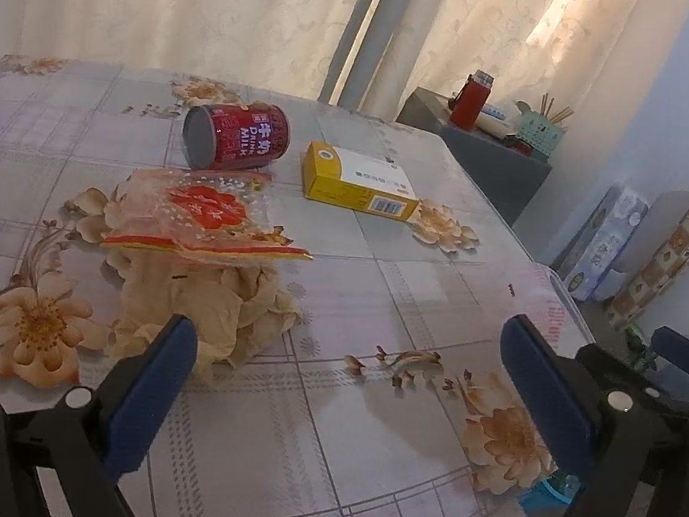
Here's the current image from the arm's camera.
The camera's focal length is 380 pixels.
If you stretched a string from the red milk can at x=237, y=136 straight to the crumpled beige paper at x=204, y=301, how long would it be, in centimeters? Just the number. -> 17.7
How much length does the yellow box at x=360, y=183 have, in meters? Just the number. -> 0.125
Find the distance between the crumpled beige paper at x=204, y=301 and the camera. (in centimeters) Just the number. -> 20.6
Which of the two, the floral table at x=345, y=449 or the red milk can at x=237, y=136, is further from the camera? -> red milk can
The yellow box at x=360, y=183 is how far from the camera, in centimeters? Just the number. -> 37.7
